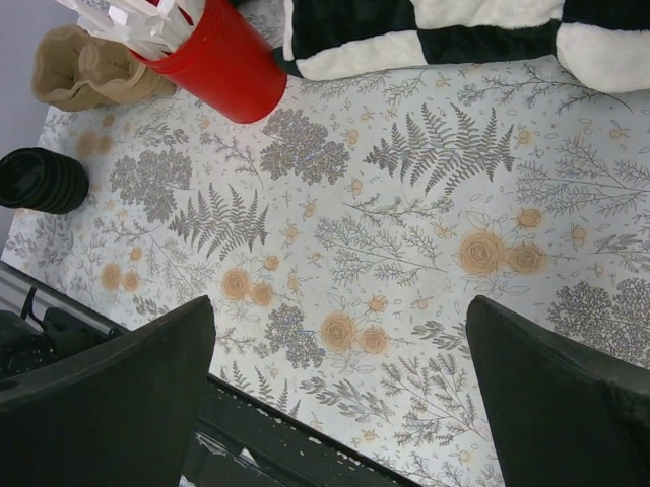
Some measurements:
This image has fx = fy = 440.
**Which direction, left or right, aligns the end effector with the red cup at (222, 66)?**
Left.

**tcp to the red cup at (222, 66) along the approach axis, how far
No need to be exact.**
Approximately 0.36 m.

